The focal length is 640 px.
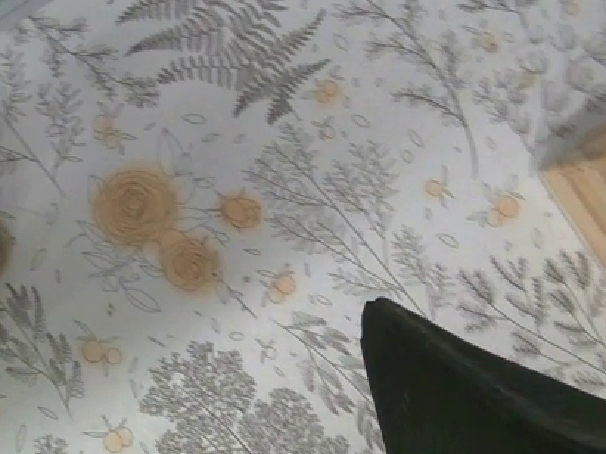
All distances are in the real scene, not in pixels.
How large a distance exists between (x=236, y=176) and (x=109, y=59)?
0.09 metres

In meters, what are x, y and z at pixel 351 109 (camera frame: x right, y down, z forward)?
(0.025, -0.064, 0.356)

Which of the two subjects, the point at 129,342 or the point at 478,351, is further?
the point at 129,342

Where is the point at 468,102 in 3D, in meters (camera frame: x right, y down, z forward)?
(0.088, -0.069, 0.372)

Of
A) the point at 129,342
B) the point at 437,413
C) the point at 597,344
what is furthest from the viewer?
the point at 597,344

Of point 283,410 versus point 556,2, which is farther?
point 556,2

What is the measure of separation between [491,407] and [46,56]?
0.983 ft

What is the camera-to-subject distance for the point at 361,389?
1.133 ft

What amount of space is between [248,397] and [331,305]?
2.55 inches

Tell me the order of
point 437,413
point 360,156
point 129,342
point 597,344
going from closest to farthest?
1. point 437,413
2. point 129,342
3. point 360,156
4. point 597,344

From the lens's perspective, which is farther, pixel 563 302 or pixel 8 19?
pixel 563 302

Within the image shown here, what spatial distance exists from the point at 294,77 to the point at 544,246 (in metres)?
0.17

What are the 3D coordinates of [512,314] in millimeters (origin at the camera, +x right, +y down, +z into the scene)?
(110, 47, 368)

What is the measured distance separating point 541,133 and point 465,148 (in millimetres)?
45

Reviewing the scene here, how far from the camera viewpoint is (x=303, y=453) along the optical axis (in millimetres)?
335

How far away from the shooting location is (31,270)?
1.012 feet

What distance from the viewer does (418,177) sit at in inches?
14.23

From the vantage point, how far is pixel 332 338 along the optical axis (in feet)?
1.13

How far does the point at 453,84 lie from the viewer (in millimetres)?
370

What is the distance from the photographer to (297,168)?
1.135 feet

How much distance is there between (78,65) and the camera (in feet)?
1.06

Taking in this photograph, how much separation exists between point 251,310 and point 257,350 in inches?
0.82

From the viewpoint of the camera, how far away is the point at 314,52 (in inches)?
13.91
